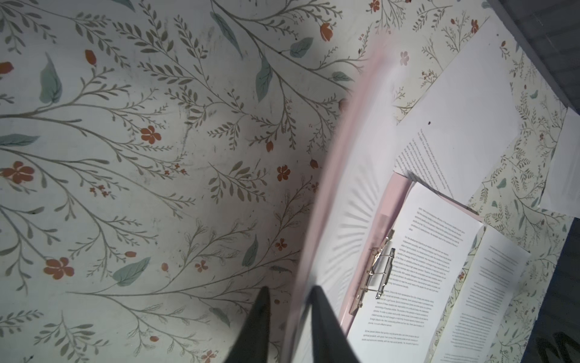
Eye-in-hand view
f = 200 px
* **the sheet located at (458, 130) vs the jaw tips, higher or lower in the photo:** higher
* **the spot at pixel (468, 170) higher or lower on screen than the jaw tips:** higher
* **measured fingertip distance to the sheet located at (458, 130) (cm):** 37.5
